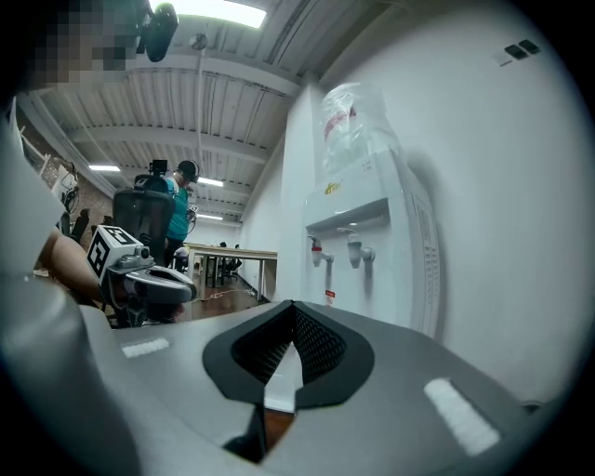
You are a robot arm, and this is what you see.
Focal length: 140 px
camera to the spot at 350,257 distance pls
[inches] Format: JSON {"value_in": 9.5}
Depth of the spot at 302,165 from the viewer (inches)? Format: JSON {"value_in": 38.4}
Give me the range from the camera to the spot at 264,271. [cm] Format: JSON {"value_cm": 230.0}
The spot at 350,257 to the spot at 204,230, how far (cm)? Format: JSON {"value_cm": 492.9}
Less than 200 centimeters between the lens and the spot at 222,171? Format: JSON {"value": false}
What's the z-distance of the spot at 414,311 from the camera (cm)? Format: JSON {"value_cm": 15.7}
